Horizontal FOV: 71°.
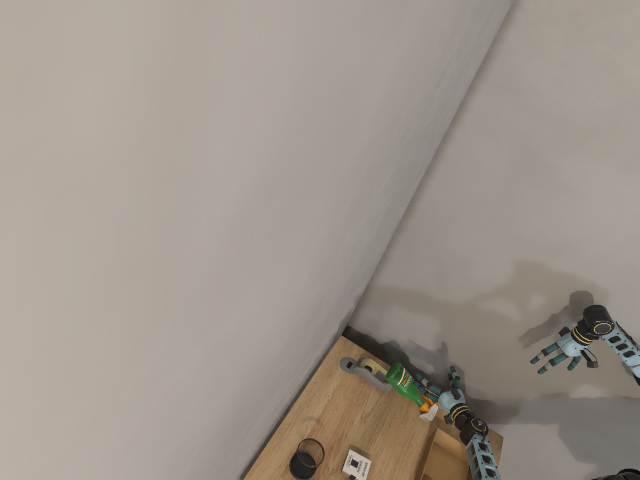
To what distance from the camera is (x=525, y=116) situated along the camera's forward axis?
52.05 inches

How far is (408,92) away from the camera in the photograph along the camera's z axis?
623mm

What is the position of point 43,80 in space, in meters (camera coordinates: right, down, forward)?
(-0.085, -0.049, 0.138)

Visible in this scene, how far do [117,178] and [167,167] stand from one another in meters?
0.031

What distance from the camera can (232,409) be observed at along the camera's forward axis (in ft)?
2.236

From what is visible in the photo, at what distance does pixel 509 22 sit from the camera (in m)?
1.235

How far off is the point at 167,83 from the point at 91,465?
282mm

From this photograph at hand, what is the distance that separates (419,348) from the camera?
1906 mm

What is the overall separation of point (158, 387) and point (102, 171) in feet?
0.768

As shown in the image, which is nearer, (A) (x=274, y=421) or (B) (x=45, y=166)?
(B) (x=45, y=166)

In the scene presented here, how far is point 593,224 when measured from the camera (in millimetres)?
1372

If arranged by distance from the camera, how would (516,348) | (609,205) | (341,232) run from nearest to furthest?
(341,232) → (609,205) → (516,348)

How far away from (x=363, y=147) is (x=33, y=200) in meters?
0.438

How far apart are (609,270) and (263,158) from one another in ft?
4.788

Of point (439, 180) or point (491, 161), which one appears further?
point (439, 180)

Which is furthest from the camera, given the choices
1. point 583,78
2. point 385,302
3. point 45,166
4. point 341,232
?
point 385,302

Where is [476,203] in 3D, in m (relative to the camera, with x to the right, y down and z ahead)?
(0.524, -0.122, 1.508)

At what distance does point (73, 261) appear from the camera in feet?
0.634

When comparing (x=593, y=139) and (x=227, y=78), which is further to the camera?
(x=593, y=139)

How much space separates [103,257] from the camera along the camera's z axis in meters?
0.210

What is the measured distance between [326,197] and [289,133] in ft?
0.647

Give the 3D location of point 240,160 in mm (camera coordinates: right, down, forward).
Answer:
(-50, -50, 282)

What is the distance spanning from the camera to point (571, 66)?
1.216 m
